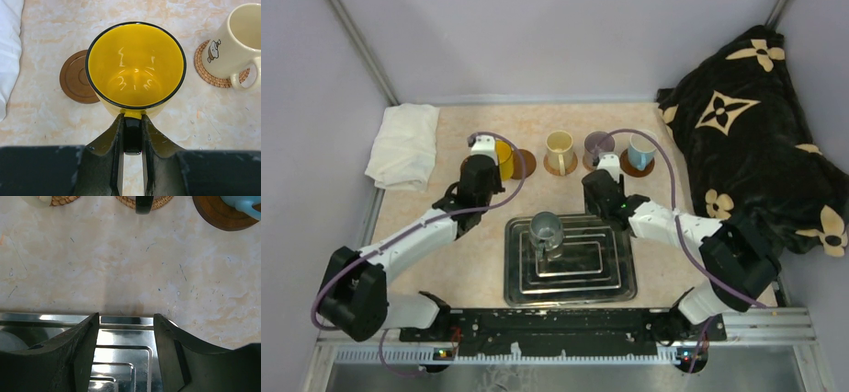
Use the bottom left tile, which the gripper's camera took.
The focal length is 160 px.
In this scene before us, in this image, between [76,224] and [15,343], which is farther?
[76,224]

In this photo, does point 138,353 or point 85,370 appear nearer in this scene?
point 85,370

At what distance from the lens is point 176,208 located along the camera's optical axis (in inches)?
8.27

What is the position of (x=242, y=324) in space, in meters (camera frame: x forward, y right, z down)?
(0.214, 0.152, 0.039)

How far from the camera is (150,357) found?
0.211 metres

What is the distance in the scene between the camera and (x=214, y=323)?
8.40 inches

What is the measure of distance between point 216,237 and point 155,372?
19.7 cm

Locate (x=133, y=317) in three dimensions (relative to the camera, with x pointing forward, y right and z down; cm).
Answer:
(20.0, 0.4, 2.7)

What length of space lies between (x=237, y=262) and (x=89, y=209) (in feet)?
0.683

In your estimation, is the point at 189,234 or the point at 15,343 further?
the point at 189,234

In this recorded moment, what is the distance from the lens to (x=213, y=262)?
0.696 ft

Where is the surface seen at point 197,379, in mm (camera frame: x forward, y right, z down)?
(61, 26, 33)

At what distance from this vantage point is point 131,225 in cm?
20.9

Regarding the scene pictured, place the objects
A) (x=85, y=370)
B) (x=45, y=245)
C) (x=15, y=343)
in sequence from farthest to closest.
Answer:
(x=45, y=245) → (x=15, y=343) → (x=85, y=370)

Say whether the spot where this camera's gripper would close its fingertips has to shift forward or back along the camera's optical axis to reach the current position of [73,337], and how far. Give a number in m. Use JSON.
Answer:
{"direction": "back", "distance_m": 0.060}

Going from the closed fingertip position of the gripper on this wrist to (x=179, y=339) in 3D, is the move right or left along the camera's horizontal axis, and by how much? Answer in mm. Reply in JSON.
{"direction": "right", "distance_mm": 30}

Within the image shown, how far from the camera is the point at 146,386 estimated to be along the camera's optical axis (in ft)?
0.695

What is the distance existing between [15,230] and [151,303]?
202mm

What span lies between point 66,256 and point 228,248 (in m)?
0.216

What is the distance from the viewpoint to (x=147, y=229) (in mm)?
210

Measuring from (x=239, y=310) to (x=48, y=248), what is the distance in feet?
0.873

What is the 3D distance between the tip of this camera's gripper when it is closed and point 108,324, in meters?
0.057

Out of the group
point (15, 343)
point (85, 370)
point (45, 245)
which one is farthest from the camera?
point (45, 245)

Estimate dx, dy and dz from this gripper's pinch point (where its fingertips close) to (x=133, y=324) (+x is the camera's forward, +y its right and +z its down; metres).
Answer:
(0.050, 0.007, 0.016)

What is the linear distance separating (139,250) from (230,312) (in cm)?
14.7

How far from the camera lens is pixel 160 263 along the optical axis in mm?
211

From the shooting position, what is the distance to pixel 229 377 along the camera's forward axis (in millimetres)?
45
